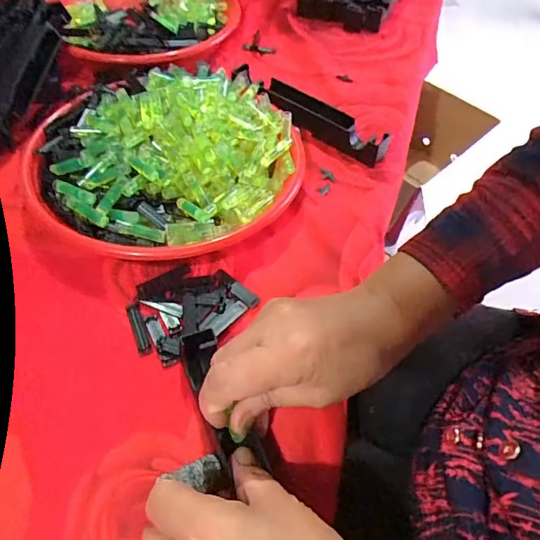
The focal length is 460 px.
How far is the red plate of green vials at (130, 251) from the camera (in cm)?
42.6
